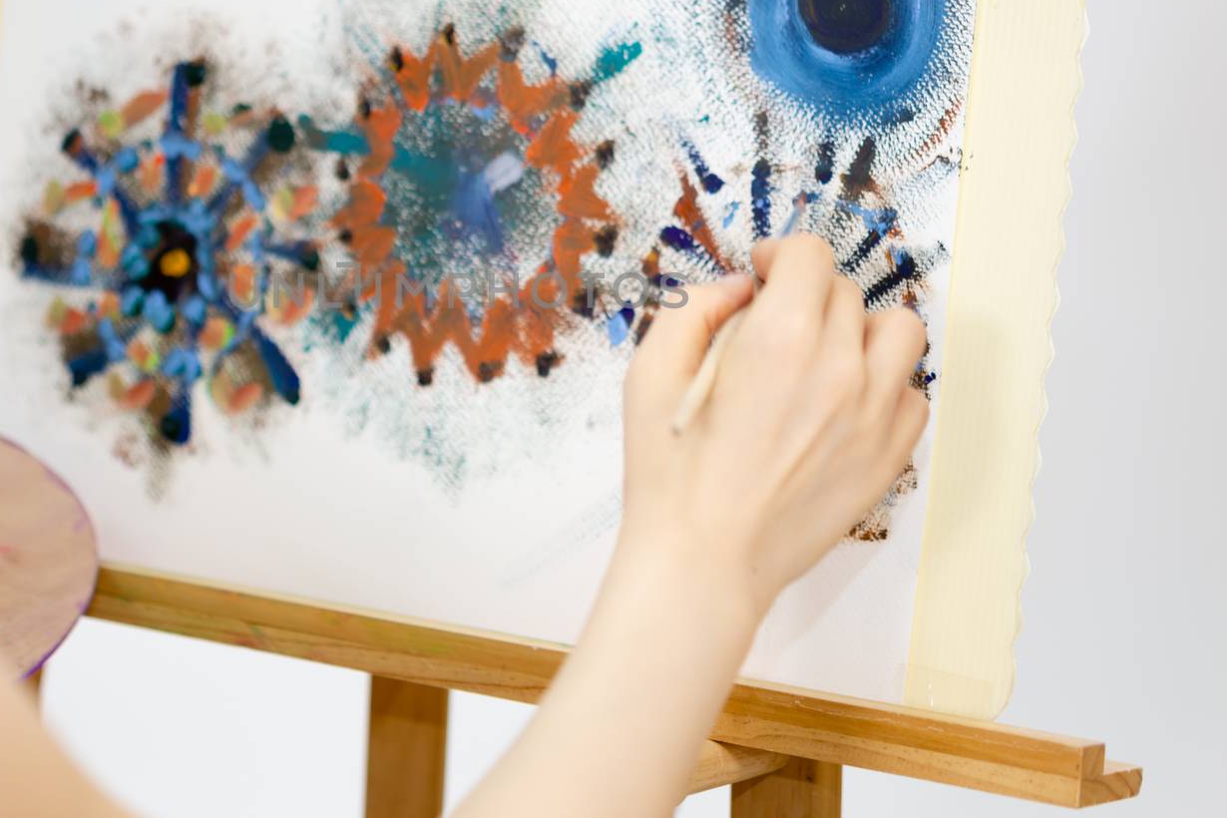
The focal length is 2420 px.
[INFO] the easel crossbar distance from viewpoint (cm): 106.9
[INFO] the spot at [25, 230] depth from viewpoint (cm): 121.0
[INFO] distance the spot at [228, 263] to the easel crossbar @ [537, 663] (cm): 24.9
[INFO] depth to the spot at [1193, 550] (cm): 131.6
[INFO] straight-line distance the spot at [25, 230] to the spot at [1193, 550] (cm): 64.9
